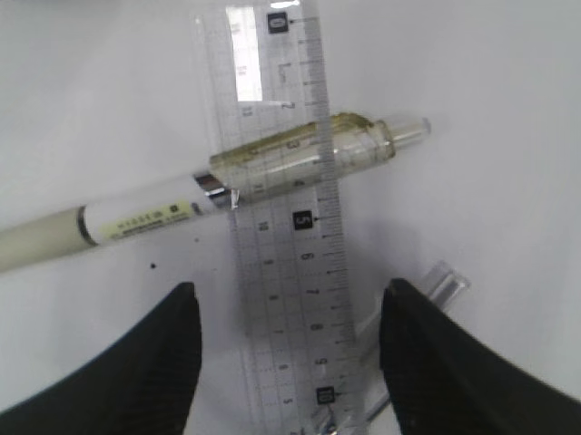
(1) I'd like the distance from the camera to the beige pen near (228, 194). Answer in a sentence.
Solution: The depth is 11.8 cm.
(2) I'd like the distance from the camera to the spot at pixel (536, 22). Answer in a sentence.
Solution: The depth is 12.2 cm.
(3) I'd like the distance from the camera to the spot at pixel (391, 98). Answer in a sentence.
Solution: The depth is 12.3 cm.
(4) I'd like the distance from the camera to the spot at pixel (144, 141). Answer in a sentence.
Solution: The depth is 12.4 cm.
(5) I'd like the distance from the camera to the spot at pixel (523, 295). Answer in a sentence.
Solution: The depth is 13.3 cm.
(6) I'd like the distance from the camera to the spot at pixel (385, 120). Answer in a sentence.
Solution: The depth is 12.2 cm.
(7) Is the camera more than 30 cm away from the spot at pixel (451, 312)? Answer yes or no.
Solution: no
